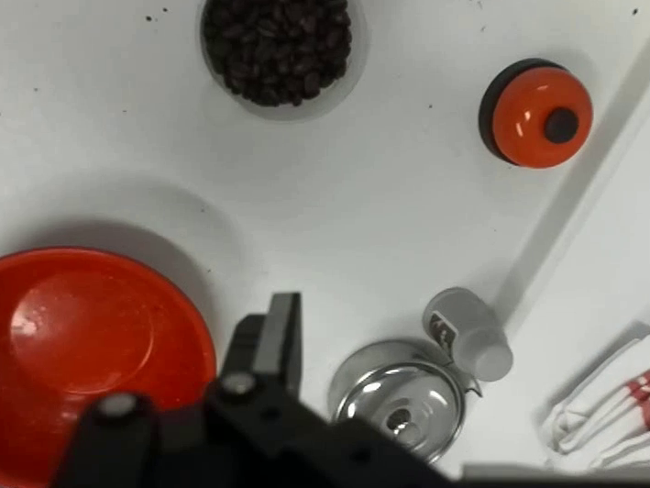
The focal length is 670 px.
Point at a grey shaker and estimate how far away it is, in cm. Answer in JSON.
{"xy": [468, 332], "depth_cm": 44.2}
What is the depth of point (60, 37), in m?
0.37
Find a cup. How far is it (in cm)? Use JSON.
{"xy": [277, 29], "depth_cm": 36.1}
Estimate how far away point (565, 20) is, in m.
0.43
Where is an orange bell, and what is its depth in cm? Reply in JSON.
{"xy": [541, 116], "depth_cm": 40.4}
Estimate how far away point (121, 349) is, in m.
0.46
